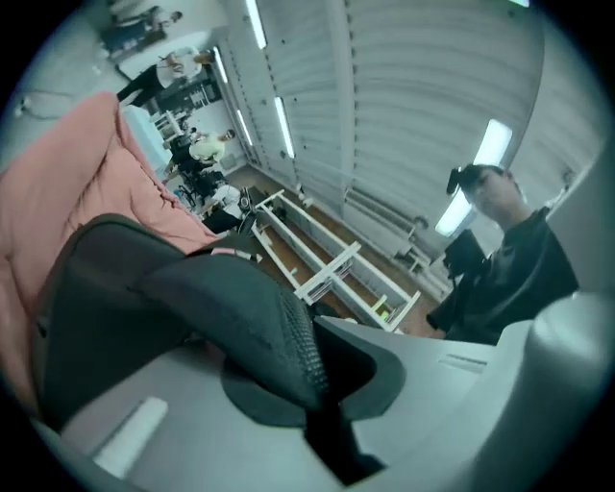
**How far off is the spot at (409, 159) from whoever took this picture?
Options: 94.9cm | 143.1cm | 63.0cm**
143.1cm

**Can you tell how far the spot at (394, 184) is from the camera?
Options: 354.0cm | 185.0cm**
185.0cm

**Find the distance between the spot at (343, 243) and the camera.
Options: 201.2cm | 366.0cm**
201.2cm

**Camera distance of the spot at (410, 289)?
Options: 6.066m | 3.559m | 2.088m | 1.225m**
2.088m

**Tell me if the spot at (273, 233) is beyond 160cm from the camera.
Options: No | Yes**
Yes

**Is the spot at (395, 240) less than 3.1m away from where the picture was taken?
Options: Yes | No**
Yes

